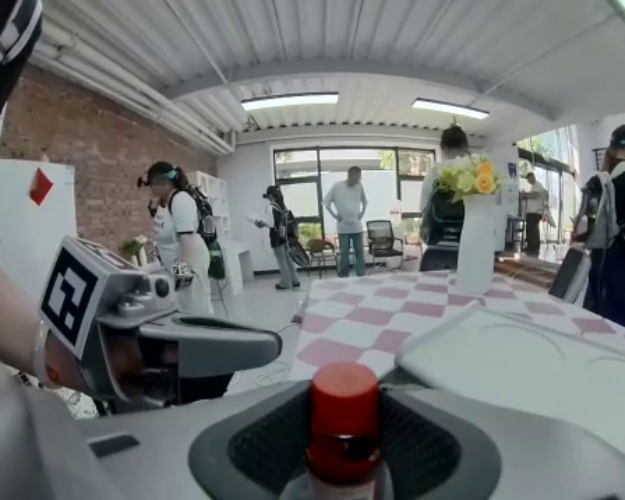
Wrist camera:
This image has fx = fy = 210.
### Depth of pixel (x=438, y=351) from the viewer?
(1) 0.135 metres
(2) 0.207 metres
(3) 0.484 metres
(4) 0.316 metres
(1)

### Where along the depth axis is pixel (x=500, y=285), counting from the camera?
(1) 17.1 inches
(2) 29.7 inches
(1)

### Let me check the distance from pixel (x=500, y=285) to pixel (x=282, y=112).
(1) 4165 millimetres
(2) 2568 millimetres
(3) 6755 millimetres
(1)

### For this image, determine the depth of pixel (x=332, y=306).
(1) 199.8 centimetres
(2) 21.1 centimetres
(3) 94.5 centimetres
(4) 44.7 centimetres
(4)

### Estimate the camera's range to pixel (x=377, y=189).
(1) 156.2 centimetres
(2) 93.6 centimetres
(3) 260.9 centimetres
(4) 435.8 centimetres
(4)

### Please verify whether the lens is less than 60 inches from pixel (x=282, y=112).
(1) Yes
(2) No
(2)

